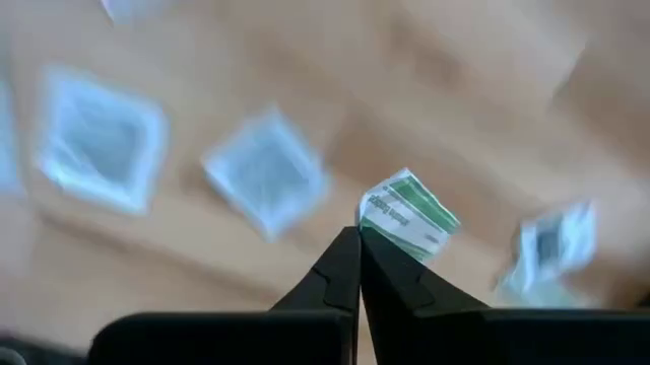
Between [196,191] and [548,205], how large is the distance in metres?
0.23

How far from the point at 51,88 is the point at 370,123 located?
15.7cm

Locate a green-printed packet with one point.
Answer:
[409,212]

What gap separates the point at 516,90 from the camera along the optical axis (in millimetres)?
191

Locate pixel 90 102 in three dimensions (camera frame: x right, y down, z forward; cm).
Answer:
(-11.6, -3.9, 15.7)

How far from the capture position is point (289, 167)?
186 millimetres

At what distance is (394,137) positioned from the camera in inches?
7.46

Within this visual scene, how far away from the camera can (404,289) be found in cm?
6.5

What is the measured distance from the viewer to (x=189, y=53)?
15.6 cm

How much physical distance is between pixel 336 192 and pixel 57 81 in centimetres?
14.8

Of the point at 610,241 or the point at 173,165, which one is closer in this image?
the point at 173,165

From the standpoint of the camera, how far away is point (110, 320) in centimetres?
20.3

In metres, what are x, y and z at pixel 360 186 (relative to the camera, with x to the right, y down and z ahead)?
(0.017, 0.002, 0.197)

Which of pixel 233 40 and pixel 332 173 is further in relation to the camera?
pixel 332 173

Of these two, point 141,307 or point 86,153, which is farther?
point 141,307

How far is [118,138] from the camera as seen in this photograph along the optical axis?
0.541 ft

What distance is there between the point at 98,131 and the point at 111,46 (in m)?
0.04

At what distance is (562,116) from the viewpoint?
0.665ft
